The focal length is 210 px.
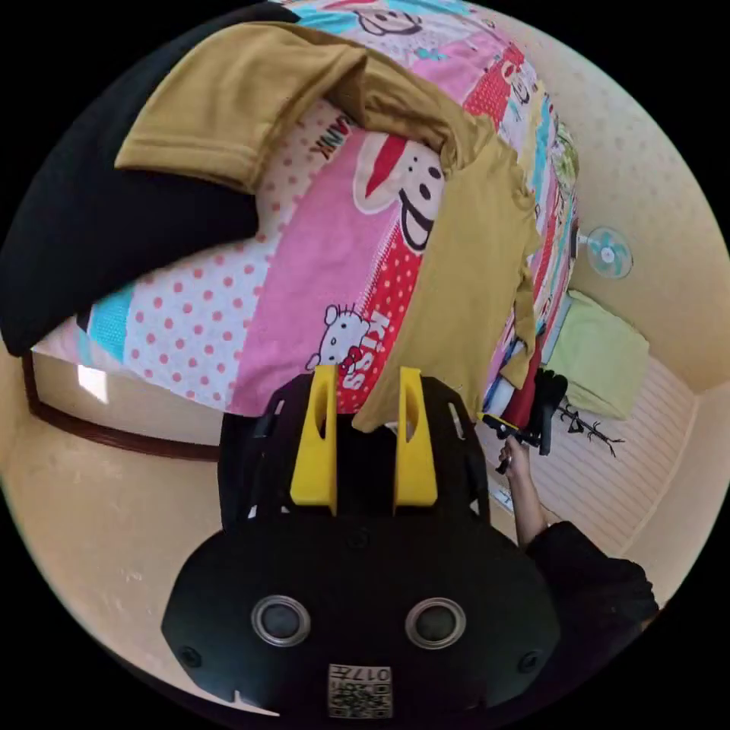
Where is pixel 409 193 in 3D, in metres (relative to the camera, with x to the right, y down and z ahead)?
(0.056, -0.244, 0.228)

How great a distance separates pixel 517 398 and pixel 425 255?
0.73 meters

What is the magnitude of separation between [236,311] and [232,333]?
0.071 feet

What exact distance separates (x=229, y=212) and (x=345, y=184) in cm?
13.2

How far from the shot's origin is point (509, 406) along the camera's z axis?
0.74 m

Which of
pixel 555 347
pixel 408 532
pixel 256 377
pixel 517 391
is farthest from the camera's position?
pixel 555 347

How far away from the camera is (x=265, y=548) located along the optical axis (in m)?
0.04

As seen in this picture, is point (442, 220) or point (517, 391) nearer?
point (442, 220)

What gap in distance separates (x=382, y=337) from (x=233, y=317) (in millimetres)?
198

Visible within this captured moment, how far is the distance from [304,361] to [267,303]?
0.08 meters

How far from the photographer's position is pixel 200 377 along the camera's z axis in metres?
0.17

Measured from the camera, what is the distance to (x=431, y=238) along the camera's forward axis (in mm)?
272

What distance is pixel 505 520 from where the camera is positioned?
4.717ft

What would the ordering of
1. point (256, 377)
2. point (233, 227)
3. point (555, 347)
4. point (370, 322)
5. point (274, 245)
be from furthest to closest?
1. point (555, 347)
2. point (370, 322)
3. point (256, 377)
4. point (274, 245)
5. point (233, 227)

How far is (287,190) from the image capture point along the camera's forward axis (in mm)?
151

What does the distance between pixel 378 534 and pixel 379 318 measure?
26.6 centimetres

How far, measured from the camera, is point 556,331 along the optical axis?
67.83 inches

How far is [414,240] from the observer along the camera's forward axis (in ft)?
0.87

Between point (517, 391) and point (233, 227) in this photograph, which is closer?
point (233, 227)

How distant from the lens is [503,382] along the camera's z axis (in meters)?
0.74

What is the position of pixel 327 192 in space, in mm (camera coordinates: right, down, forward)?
(-43, -189, 174)

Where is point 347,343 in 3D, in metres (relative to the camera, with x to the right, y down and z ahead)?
(-0.027, -0.037, 0.270)

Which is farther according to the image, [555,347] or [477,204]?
[555,347]
